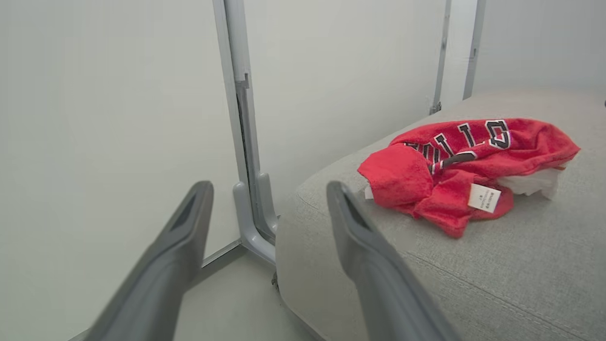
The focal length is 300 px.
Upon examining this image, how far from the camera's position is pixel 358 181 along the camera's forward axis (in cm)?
48.0

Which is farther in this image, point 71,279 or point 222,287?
point 222,287

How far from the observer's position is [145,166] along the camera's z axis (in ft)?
1.848

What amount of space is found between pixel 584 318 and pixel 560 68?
3.811ft

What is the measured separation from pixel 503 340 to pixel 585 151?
388 mm

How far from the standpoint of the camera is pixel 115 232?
0.551 meters

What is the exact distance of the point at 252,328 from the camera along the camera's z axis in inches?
25.46

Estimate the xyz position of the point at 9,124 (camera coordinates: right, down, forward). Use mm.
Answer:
(-438, -69, 395)

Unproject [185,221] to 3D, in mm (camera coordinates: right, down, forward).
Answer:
(-34, 15, 83)

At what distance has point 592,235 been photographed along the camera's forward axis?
323 millimetres

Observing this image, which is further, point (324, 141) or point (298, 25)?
point (324, 141)

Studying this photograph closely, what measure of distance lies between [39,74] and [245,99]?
1.294ft

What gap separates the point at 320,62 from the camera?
84.0 centimetres

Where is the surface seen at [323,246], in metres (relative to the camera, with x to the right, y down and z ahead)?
(0.030, 0.109, 0.432)

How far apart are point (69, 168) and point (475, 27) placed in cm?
148.3

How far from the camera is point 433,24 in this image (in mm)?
1251

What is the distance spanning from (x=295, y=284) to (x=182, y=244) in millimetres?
464

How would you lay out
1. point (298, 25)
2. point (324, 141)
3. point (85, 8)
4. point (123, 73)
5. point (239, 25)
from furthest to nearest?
point (324, 141) > point (298, 25) > point (239, 25) > point (123, 73) > point (85, 8)

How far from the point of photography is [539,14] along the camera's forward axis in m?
1.070

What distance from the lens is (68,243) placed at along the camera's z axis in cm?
49.4

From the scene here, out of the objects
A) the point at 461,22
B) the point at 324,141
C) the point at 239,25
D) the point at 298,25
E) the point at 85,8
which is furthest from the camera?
the point at 461,22

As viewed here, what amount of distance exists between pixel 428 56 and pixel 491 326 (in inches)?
48.96
